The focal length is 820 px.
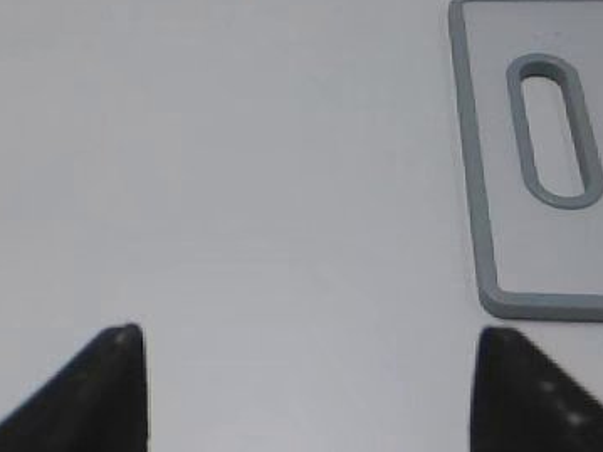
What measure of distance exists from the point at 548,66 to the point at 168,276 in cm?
25.1

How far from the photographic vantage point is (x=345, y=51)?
0.50 m

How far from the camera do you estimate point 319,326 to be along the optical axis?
15.31 inches

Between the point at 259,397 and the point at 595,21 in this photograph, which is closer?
the point at 259,397

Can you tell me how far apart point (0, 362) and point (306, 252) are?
0.15 m

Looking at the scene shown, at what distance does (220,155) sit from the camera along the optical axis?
0.45m

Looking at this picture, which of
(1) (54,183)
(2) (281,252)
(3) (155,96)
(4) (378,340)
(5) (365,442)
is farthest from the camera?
(3) (155,96)

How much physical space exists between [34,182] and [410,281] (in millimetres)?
210

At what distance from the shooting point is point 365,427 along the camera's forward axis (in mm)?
360

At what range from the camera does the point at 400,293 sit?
1.306ft

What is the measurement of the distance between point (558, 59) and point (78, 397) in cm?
44.0

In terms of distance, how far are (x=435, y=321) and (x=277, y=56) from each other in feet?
0.66

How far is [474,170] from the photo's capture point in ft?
1.43

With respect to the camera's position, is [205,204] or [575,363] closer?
[575,363]

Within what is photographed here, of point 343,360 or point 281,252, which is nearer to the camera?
point 343,360

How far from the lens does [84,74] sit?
497 mm

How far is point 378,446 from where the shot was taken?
13.99 inches

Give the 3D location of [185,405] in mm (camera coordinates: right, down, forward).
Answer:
(-51, 79, 369)

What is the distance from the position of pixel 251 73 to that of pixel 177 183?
3.64 inches

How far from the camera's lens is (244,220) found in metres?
0.43

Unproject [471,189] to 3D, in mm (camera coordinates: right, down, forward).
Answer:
(88, -19, 429)

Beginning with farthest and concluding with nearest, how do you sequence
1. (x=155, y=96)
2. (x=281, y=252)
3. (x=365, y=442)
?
1. (x=155, y=96)
2. (x=281, y=252)
3. (x=365, y=442)

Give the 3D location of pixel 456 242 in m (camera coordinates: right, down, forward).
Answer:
(0.077, 0.008, 0.414)
